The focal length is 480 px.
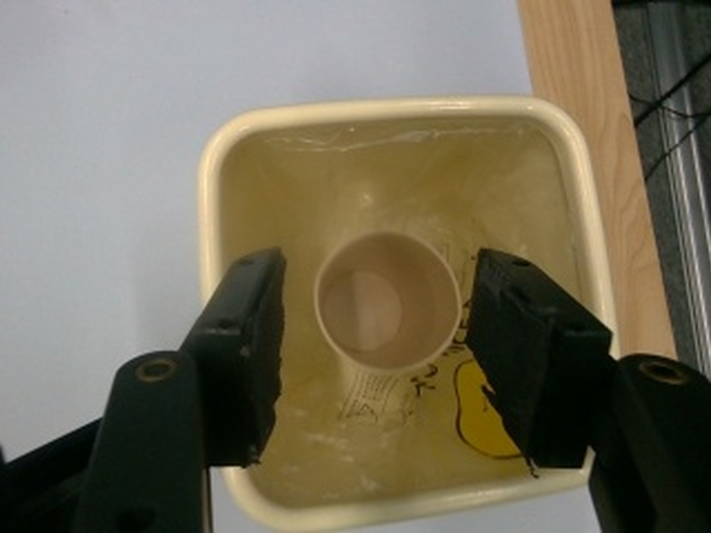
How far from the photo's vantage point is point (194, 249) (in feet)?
1.027

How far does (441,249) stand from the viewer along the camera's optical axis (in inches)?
11.55

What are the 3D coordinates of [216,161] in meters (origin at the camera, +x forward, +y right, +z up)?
(0.174, -0.051, 0.039)

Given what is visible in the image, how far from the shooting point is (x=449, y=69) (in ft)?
1.173

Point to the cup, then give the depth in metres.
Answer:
(383, 303), 0.324 metres

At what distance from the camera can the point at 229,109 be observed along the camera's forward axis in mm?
325

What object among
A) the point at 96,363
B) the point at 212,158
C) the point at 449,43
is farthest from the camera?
the point at 449,43

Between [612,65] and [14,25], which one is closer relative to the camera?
[14,25]

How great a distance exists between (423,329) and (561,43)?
27.1 cm

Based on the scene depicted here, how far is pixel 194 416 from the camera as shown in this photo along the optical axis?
0.059 metres

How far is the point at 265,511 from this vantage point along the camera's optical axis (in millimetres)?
168

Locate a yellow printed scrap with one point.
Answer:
[483, 409]

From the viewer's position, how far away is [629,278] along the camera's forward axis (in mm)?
391

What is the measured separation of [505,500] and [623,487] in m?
0.132

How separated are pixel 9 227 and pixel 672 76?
1.354 metres

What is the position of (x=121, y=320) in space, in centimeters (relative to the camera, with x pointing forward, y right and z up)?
(30.1, -15.0, -3.5)

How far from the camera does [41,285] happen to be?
0.294m

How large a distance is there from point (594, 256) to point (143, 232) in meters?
0.259
